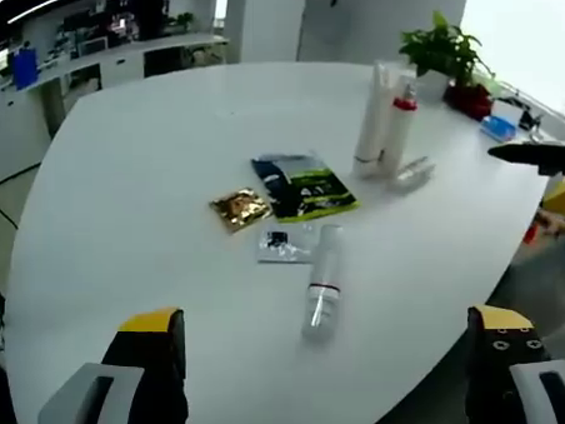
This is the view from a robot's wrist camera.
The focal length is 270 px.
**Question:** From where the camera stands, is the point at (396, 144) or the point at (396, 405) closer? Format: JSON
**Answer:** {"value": "point at (396, 405)"}

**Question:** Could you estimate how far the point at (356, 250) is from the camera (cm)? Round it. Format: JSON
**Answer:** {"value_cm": 29}

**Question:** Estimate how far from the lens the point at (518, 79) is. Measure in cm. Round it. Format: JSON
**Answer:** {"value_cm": 127}

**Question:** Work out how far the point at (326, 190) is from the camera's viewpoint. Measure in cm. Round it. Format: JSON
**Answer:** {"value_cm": 37}

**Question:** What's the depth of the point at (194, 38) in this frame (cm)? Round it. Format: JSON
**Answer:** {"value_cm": 219}

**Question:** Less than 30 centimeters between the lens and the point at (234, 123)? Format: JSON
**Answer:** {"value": false}

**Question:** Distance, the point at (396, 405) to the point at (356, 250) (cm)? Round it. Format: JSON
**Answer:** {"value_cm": 18}

